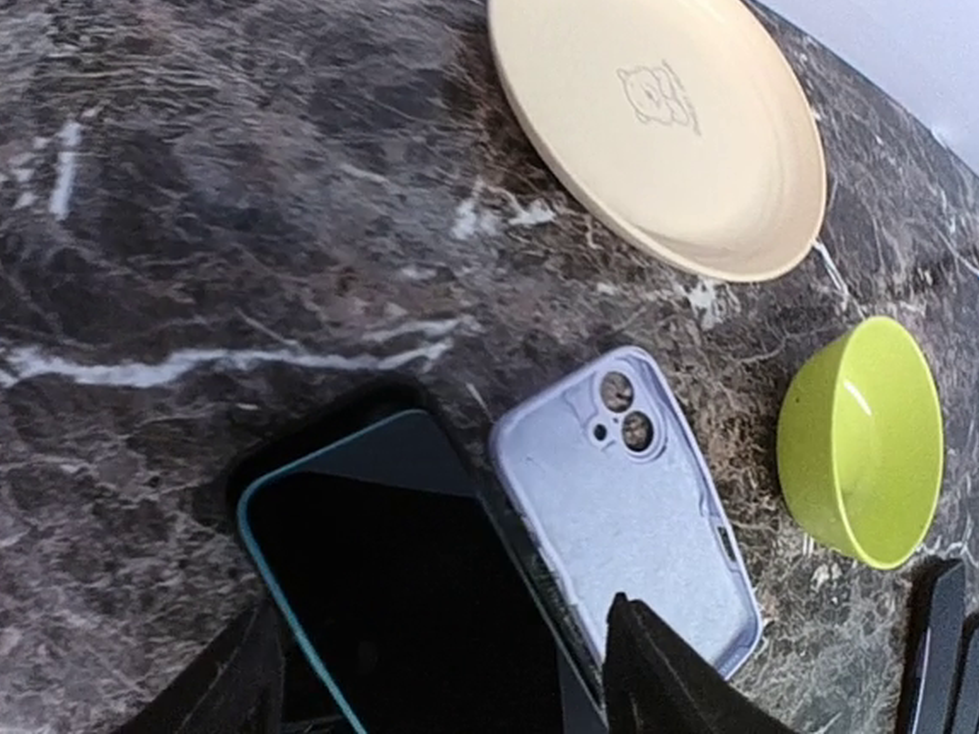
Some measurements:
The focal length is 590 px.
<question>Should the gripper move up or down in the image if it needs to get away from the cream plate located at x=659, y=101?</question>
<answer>down</answer>
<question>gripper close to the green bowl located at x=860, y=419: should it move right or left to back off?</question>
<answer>left</answer>
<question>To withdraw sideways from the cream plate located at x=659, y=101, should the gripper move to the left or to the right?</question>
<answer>left</answer>
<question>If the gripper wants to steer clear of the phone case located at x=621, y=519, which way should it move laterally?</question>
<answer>left</answer>
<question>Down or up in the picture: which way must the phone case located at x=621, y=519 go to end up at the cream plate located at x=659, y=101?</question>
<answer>up</answer>
